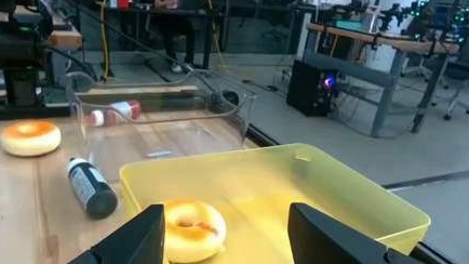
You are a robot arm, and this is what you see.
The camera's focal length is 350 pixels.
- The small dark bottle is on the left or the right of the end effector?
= left
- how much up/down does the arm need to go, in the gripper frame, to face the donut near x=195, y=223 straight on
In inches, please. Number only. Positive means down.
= 5.0
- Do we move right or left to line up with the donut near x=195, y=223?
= left
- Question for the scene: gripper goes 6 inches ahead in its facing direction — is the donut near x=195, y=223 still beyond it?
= Yes
